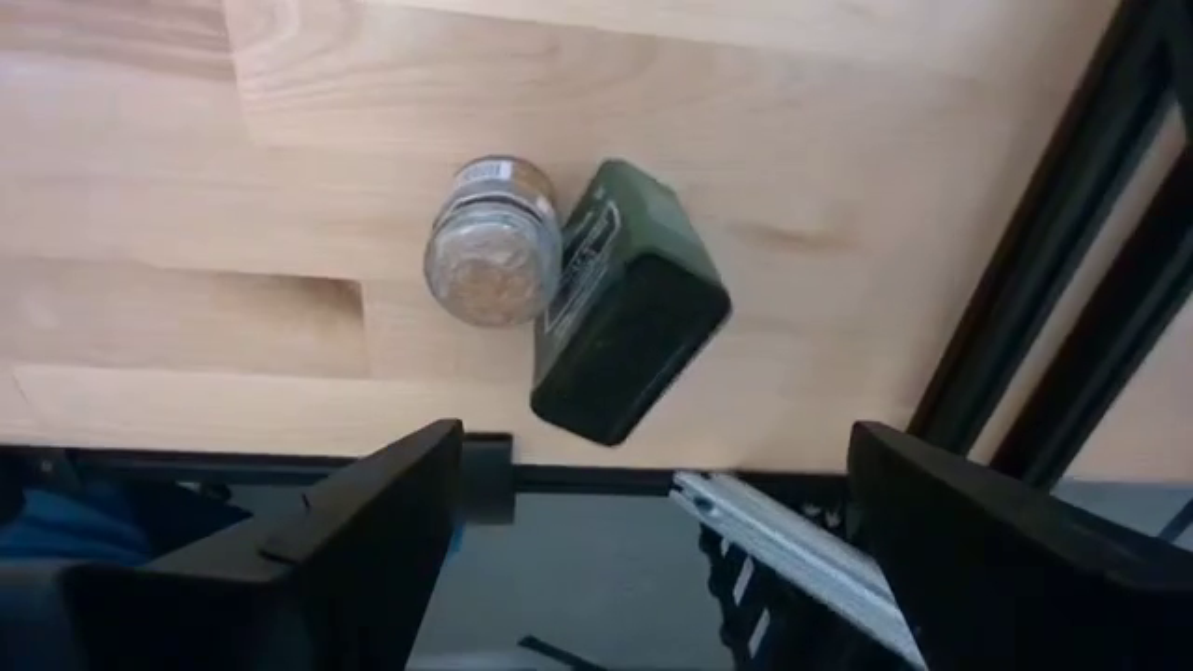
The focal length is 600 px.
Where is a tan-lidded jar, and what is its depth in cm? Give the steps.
Location: (494, 248)
Edge pixels: (429, 241), (560, 241)
Apparent size = 560 - 429 = 131 px
Actual size ≈ 3.7 cm
Depth = focal length × actual size / apparent size = 600 × 3.7 / 131 = 16.9 cm
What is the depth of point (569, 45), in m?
0.189
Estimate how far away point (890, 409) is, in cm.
27.5
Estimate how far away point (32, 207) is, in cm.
20.4
